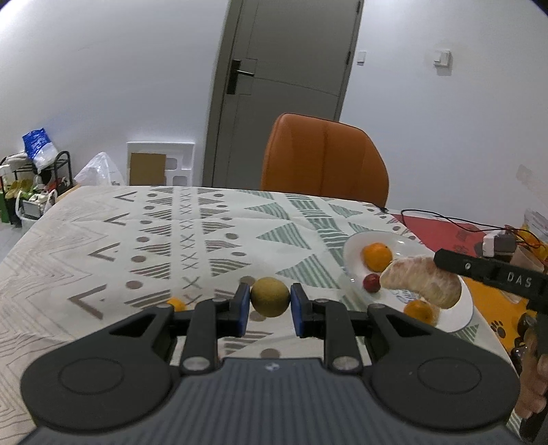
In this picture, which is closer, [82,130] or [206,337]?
[206,337]

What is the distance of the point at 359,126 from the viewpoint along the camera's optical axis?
4.766 ft

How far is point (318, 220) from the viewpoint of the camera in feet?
1.464

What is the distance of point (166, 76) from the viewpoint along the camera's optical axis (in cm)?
126.8

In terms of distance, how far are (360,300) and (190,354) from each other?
261mm

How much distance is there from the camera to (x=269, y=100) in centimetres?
150.4

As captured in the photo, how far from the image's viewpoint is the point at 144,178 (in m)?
1.497

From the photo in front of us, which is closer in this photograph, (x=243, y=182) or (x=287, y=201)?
(x=287, y=201)

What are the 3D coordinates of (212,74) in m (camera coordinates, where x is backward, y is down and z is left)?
(-1.338, -0.953, 0.366)

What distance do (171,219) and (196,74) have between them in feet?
4.479

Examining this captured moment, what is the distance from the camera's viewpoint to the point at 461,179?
30.85 inches

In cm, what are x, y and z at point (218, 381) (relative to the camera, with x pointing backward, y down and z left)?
(-5.2, 3.6, 1.3)

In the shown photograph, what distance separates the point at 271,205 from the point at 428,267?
12.44 inches

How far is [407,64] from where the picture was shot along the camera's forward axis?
98.0 cm

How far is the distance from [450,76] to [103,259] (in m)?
1.285

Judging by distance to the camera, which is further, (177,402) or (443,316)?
(443,316)

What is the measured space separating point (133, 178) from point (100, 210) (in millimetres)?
1318

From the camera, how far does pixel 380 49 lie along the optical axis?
1.156m

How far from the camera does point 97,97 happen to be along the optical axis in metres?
1.187

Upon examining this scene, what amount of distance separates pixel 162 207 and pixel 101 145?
57.19 inches

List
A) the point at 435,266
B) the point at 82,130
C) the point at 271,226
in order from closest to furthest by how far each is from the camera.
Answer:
1. the point at 435,266
2. the point at 271,226
3. the point at 82,130

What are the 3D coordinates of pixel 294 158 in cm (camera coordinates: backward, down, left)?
(-72.6, -20.6, -6.4)

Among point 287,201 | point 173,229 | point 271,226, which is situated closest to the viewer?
point 173,229
